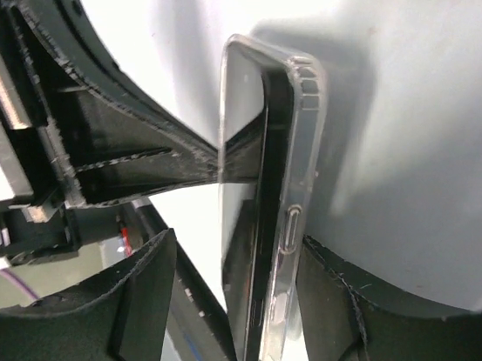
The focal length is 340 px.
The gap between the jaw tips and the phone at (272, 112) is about 66 mm.
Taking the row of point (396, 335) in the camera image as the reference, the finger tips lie above it.
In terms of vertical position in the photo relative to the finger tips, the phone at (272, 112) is further up.
